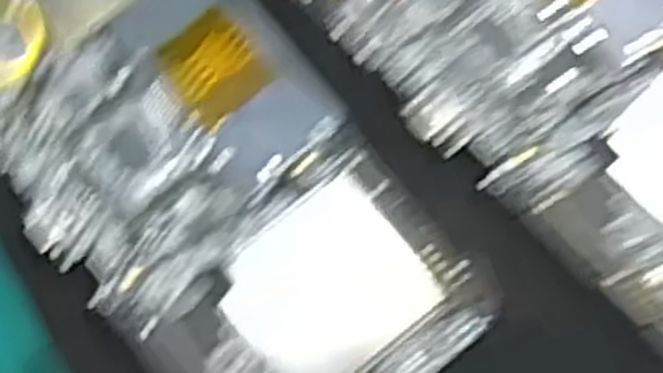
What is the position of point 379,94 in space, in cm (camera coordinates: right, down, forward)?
(1.2, -2.4, 26.0)

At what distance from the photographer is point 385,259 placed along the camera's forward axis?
245 millimetres

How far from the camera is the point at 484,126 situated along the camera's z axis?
0.836 ft

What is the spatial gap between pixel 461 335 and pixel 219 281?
60mm

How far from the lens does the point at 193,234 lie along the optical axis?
24.9 cm

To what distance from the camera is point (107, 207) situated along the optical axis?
24.9 centimetres

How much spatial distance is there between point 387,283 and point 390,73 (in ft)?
0.177

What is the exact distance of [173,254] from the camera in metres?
0.248

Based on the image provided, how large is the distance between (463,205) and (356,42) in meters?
0.050

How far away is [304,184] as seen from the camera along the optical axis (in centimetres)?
25.4

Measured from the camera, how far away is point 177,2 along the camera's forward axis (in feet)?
0.839

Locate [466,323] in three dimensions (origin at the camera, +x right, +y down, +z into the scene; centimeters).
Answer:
(3.2, 3.3, 24.8)

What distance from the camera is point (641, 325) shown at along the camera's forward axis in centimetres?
25.1

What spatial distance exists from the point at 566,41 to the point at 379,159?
57 millimetres

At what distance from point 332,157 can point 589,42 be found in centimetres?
7.2

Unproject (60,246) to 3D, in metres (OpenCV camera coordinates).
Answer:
(-0.066, 0.015, 0.247)

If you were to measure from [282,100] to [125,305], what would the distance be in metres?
0.063

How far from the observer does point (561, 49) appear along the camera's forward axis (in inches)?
10.21
